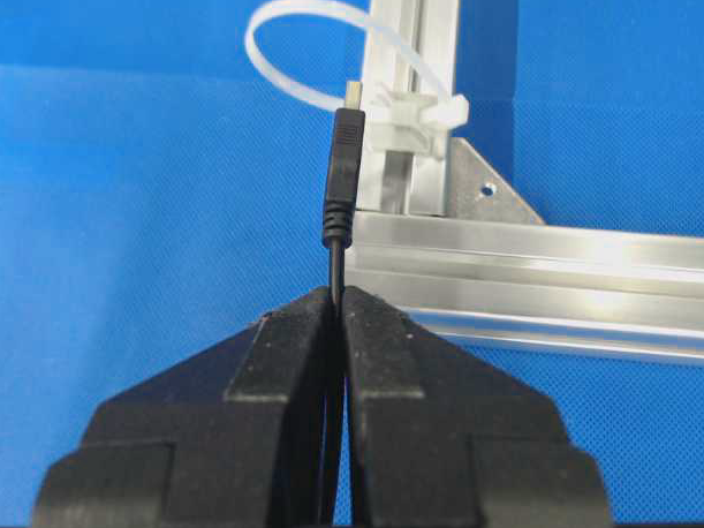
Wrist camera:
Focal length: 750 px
When you look at this picture and think about how far things are from the camera, which would you say is nearer, the point at 664,272 or the point at 348,211? Format: JSON
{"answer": "point at 348,211"}
Please compare the point at 114,487 and the point at 107,371 and say which is nearer to the camera. Format: JSON
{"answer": "point at 114,487"}
Between the point at 348,211 and the point at 59,339, how far is it in mm? Format: JSON
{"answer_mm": 118}
Determine whether the point at 158,431 or the point at 173,150 is closer to the camera. Format: JSON
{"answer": "point at 158,431"}
